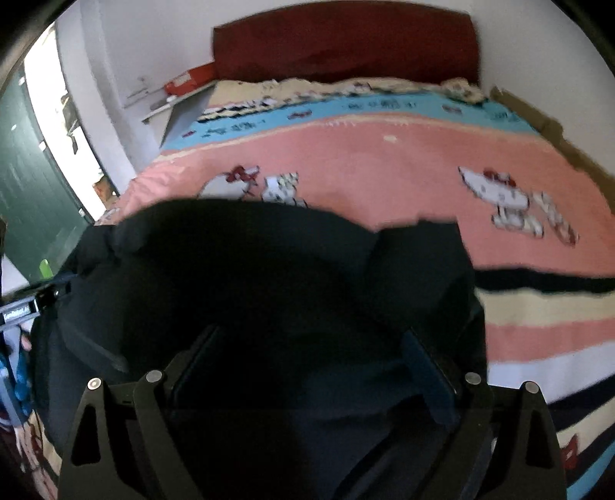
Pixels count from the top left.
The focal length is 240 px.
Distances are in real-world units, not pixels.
From the spot at (219, 149) to the spot at (341, 134) it is 35.1 cm.
Depth comparison of the spot at (441, 180) and the spot at (506, 351): the farther is the spot at (441, 180).
The 3D distance between the spot at (500, 240) and the spot at (506, 351) comes to 17.0 cm.
The spot at (186, 124) is at a depth of 106.3 cm.
The spot at (496, 196) and the spot at (186, 124) sit about 146.7 cm from each other.
Between the spot at (500, 240) and the spot at (496, 196), the object deeper in the scene is the spot at (496, 196).
The camera's distance to the spot at (219, 149) comes out to 59.7 cm.
The spot at (341, 134) lies at roughly 52.1 cm from the camera.
